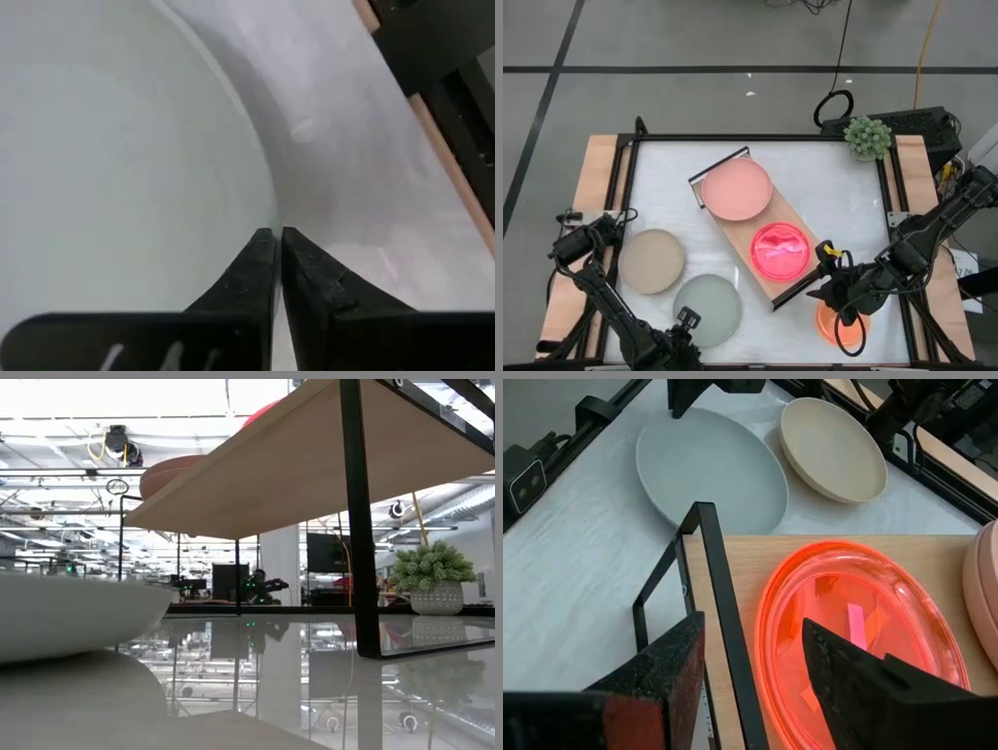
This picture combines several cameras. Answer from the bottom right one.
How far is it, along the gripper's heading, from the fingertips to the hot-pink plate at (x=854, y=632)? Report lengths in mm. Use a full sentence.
The hot-pink plate at (x=854, y=632) lies ahead of the gripper tips, along the gripper axis, by 89 mm.
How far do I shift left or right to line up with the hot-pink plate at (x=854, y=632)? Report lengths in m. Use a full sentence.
To be in line with the hot-pink plate at (x=854, y=632), the fingertips should slide 0.078 m to the right.
